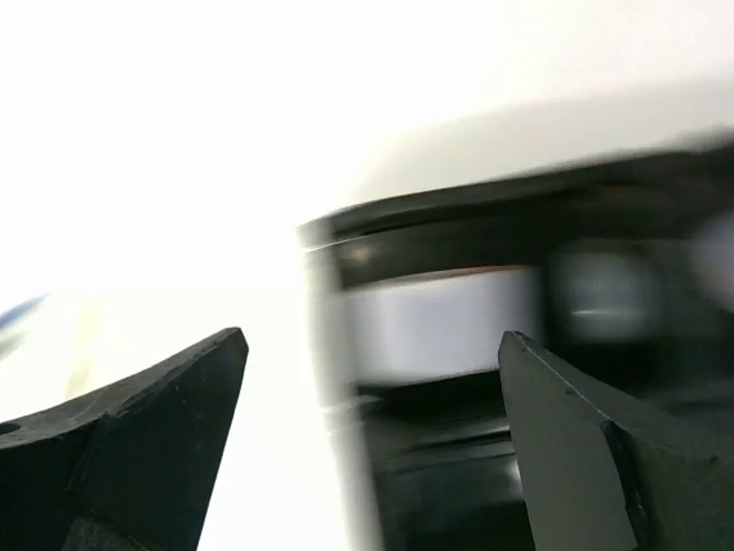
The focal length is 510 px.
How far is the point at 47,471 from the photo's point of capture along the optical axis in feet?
0.218

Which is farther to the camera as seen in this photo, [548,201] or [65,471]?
[548,201]

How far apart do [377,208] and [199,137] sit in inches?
5.96

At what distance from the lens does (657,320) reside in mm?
230

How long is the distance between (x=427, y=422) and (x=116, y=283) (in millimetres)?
224

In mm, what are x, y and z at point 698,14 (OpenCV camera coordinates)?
(198, -156, 292)

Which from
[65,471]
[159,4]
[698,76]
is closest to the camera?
[65,471]

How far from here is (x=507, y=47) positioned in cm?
30.5

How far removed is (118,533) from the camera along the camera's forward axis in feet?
0.273

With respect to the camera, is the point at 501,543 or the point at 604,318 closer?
the point at 604,318

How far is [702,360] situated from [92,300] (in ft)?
1.170

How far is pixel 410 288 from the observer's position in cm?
23.6

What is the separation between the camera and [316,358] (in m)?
0.325

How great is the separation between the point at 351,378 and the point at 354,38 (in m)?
0.207

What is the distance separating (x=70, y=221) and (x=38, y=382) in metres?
0.111

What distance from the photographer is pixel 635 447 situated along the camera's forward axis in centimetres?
6.7

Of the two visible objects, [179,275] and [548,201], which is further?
[179,275]

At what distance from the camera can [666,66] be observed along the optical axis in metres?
0.294

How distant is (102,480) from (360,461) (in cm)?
26.4

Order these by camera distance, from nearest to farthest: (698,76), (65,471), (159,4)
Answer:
(65,471), (698,76), (159,4)

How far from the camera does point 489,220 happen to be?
0.787 feet

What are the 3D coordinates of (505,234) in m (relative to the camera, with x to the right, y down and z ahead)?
(0.066, -0.020, 0.240)

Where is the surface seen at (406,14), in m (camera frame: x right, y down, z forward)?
(0.025, -0.161, 0.310)
